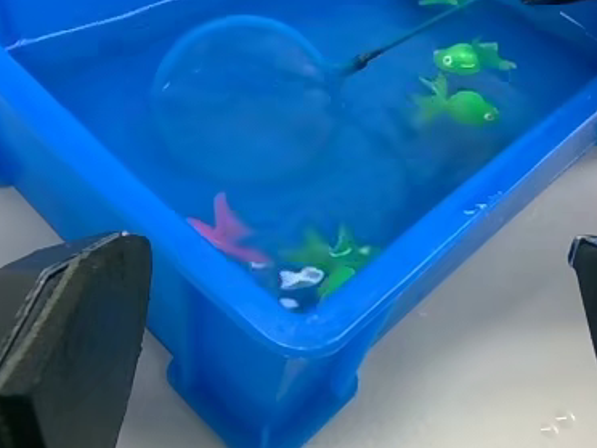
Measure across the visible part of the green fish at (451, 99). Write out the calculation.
Physical size ≈ 3.1 cm
Opposite edges: (414, 98), (485, 100)
Size in pixels = √((485 - 414)² + (100 - 98)²) = 71 px
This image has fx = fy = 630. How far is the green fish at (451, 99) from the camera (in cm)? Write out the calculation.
Depth = focal length × physical size / size in pixels = 630 × 3.1 / 71 = 27.5 cm
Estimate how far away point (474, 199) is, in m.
0.16
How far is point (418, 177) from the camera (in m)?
0.25
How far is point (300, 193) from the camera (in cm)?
23.3
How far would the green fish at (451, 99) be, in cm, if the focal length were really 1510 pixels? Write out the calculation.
Depth = focal length × physical size / size in pixels = 1510 × 3.1 / 71 = 65.9 cm
